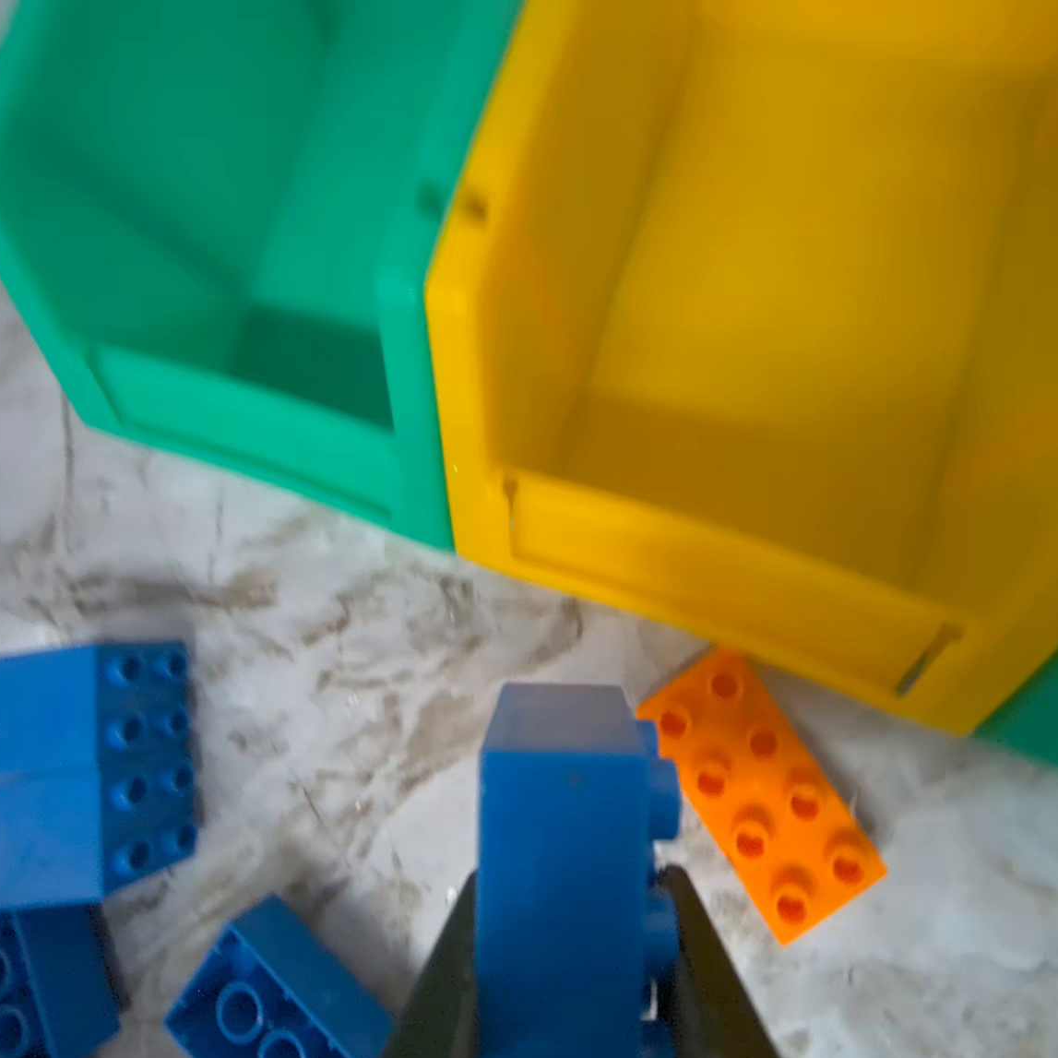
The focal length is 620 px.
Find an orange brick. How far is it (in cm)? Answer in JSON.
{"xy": [760, 796], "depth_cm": 15.7}
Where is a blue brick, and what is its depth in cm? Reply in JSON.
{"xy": [557, 815], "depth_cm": 7.1}
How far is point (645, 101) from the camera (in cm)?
16.7
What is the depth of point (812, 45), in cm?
18.3
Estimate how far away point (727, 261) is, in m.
0.18
